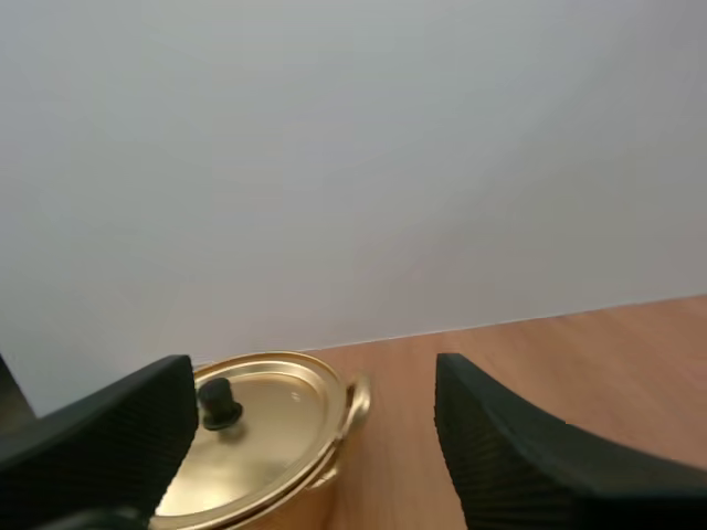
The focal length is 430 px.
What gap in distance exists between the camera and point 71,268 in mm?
470

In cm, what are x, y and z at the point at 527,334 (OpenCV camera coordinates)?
(18.2, 7.7, 47.0)

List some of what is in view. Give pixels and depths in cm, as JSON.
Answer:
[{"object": "lidded pot", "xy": [272, 431], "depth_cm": 27.5}, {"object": "black knob", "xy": [218, 402], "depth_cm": 27.3}]

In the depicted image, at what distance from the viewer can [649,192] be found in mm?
443

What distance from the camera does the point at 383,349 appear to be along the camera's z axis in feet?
1.594

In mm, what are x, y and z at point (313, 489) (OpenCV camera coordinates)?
(-27, 129, 244)

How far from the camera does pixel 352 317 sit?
19.55 inches

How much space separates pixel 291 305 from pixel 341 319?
0.060m

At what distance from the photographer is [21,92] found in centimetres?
39.7

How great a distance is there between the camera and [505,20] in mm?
382

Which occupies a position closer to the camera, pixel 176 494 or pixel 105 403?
pixel 105 403

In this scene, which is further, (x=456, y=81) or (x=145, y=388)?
(x=456, y=81)

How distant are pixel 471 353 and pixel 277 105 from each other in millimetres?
315

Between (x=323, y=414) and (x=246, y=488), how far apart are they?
6.8 cm

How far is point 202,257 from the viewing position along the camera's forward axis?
0.468m

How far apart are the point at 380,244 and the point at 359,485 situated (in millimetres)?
238

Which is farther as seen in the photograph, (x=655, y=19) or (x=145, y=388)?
(x=655, y=19)

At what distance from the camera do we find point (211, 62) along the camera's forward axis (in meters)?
0.390
